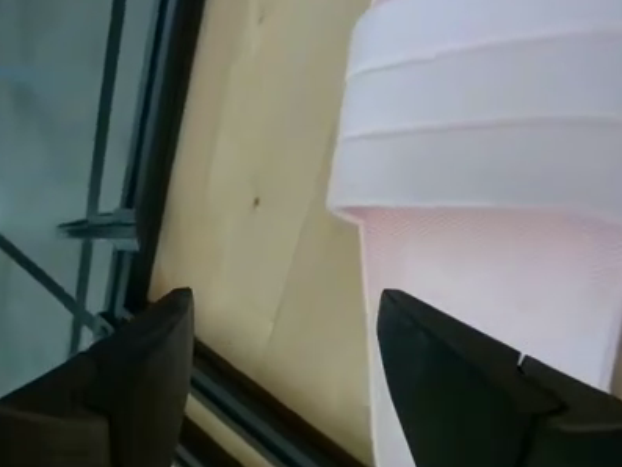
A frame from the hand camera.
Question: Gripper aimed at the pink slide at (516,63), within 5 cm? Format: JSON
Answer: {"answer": false}

